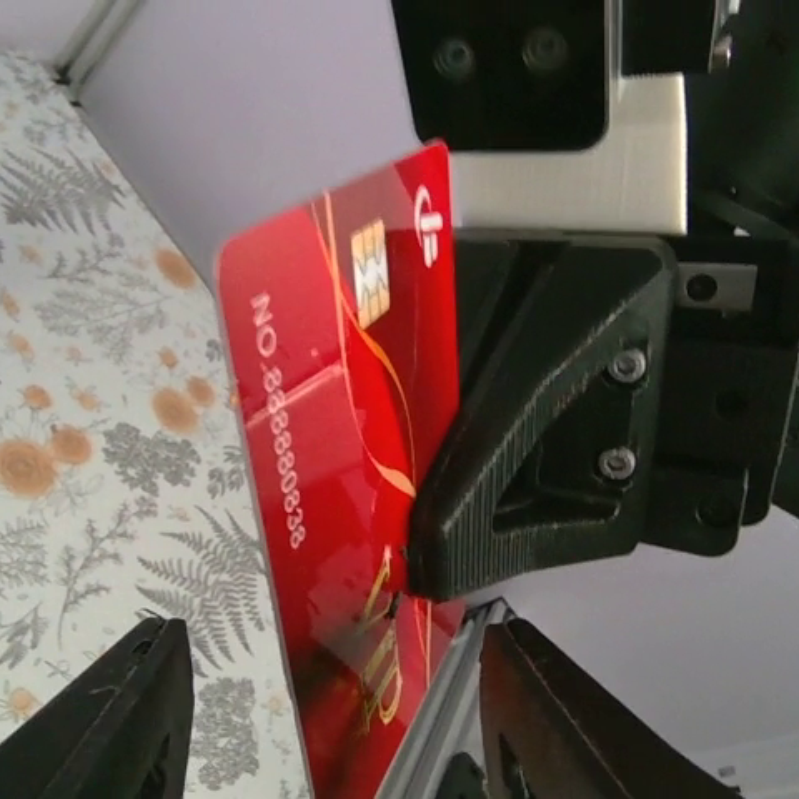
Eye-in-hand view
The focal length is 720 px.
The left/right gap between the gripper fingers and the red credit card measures 0.001 m left.
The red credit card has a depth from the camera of 0.073 m.
